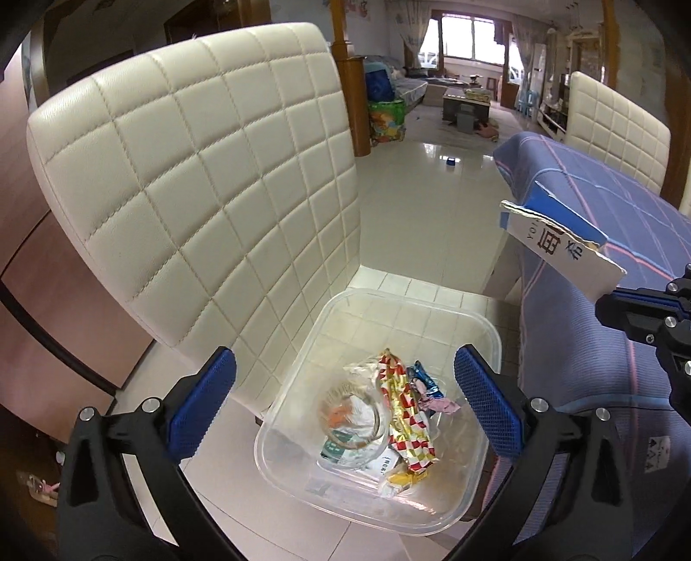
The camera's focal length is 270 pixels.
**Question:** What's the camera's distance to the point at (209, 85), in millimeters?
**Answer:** The depth is 178 mm.

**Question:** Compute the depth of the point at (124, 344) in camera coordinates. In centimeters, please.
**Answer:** The point at (124, 344) sits about 86.5 cm away.

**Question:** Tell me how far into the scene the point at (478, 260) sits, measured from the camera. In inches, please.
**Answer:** I'd estimate 47.3 in.

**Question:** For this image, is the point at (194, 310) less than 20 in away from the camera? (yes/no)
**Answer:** Yes

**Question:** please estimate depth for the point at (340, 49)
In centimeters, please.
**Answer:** Roughly 147.3 cm from the viewpoint.

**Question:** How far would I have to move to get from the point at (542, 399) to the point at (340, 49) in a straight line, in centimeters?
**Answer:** The distance is about 226.6 cm.

